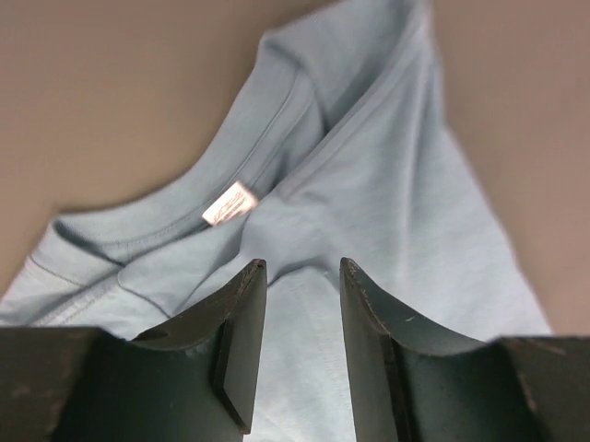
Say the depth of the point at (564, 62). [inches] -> About 7.4 inches
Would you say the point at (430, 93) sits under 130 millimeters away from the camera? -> No
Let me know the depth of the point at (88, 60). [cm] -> About 15.9 centimeters
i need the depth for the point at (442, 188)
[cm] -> About 18.6 centimeters
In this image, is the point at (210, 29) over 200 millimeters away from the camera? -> No
